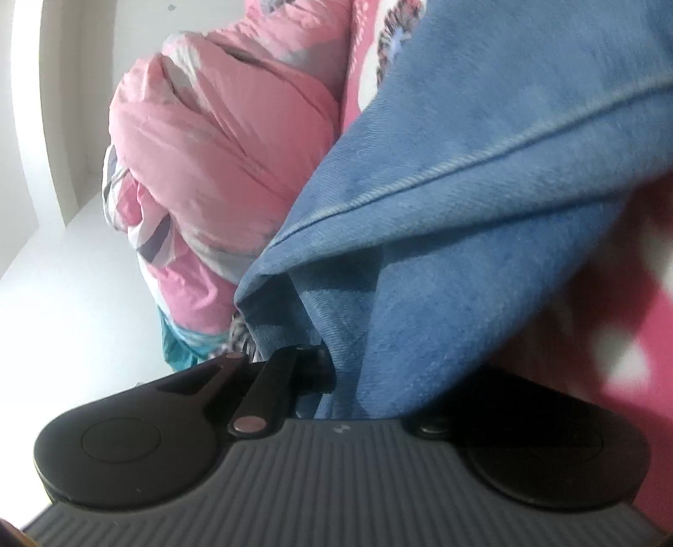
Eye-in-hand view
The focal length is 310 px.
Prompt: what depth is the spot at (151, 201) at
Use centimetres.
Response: Looking through the camera, the spot at (151, 201) is about 51.8 centimetres away.

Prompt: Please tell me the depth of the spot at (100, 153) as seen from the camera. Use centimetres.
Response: The spot at (100, 153) sits 215.6 centimetres from the camera.

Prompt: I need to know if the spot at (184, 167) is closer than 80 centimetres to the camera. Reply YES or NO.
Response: YES.

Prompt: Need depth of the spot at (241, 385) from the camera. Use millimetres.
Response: From where the picture was taken, the spot at (241, 385) is about 75 millimetres away.

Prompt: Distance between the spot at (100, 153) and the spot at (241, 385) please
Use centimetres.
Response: The distance separating the spot at (100, 153) and the spot at (241, 385) is roughly 321.8 centimetres.

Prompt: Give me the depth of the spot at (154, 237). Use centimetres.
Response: The distance from the camera to the spot at (154, 237) is 55.4 centimetres.

